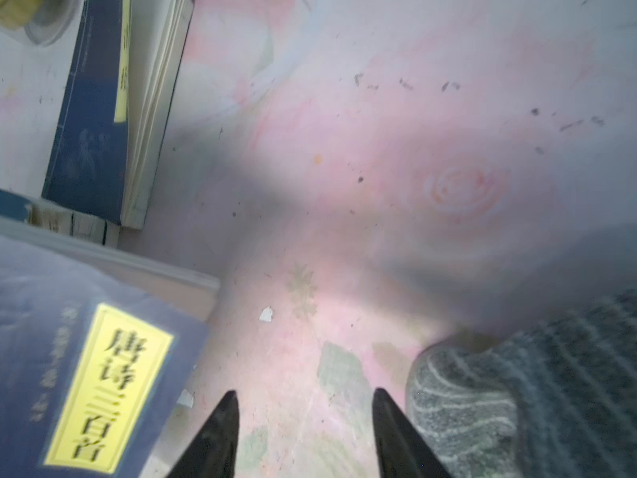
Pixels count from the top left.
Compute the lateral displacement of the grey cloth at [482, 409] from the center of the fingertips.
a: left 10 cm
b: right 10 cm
b: right 10 cm
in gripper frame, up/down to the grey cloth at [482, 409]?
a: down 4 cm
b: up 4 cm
a: down 4 cm
